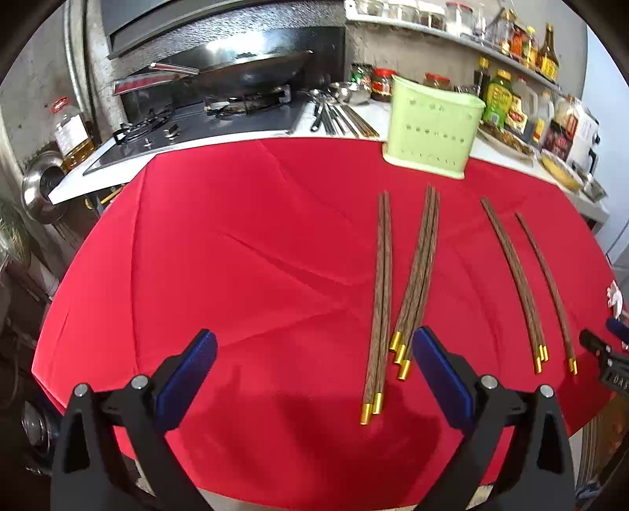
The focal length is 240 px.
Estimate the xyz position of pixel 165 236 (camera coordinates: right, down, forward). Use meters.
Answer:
(-0.184, -0.036, 0.259)

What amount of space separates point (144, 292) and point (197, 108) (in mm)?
753

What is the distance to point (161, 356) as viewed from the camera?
0.170 m

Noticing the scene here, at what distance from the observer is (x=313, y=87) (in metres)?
0.661

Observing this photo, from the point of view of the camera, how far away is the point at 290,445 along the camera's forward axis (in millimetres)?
133

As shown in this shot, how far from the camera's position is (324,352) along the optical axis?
6.95 inches

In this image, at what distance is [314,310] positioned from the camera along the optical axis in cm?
19.9

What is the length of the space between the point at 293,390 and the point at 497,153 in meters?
0.661

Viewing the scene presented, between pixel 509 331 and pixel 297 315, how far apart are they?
0.679 ft

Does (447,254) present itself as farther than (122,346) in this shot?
Yes

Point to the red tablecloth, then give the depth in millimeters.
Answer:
(236,275), 222 millimeters

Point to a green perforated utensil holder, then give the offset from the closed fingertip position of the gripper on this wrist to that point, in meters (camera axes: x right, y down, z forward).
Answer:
(433, 126), offset (0.171, -0.234, 0.146)

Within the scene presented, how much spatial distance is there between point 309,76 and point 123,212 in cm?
70.1

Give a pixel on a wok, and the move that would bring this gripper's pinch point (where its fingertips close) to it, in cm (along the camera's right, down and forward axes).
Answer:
(244, 71), offset (-14.5, -43.8, 24.0)

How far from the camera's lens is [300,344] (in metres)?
0.181

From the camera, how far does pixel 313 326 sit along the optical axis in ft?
0.624

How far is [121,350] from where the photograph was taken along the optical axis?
169mm

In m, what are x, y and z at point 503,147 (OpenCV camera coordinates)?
(0.486, -0.301, 0.424)

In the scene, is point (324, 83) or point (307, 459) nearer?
point (307, 459)

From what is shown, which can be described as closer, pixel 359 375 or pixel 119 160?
pixel 359 375
